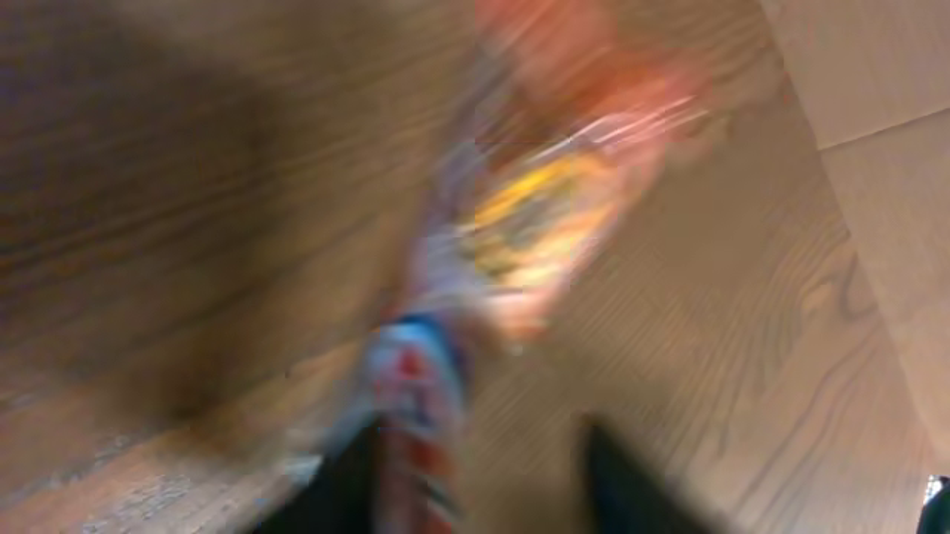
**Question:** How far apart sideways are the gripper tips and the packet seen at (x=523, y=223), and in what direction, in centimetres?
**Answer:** right 2.4 centimetres

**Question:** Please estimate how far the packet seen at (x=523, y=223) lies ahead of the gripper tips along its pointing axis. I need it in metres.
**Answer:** 0.163 metres

